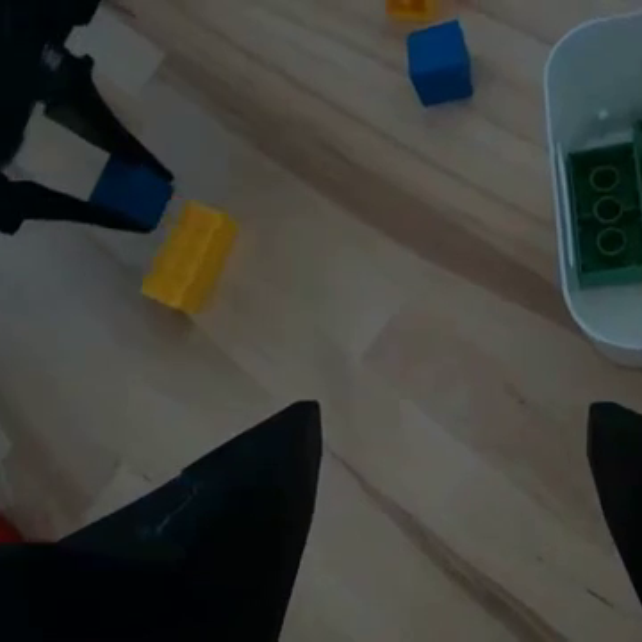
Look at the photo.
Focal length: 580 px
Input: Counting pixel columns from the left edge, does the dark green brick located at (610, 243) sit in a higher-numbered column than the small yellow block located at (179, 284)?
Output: yes
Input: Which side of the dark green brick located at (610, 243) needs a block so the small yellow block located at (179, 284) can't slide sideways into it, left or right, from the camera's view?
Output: left
